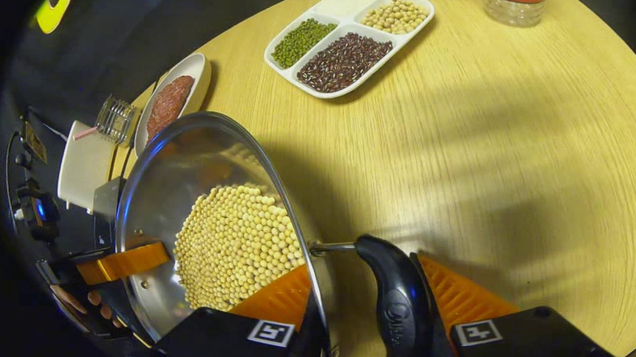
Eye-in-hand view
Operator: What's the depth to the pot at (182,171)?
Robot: Depth: 23.6 cm.
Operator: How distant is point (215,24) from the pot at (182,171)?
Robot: They're about 37.9 cm apart.
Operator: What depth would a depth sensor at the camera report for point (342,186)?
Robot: About 18.0 cm.
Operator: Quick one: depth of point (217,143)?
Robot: Point (217,143) sits about 19.5 cm away.
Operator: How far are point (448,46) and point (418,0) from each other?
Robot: Close to 7.9 cm.
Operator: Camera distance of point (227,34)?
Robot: Approximately 40.2 cm.
